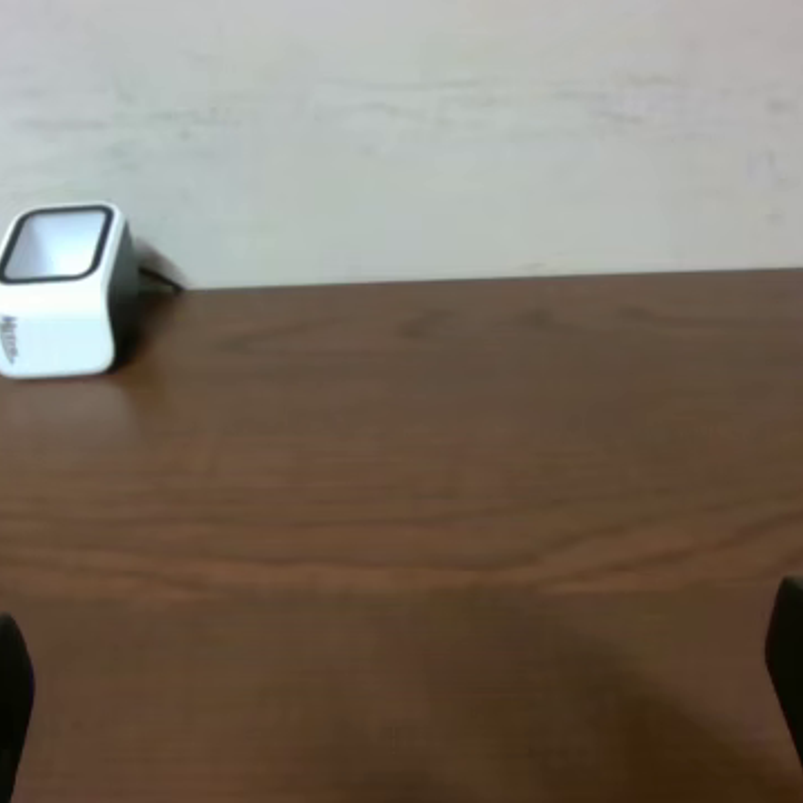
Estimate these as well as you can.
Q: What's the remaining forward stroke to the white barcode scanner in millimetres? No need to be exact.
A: 378
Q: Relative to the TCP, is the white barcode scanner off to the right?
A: nope
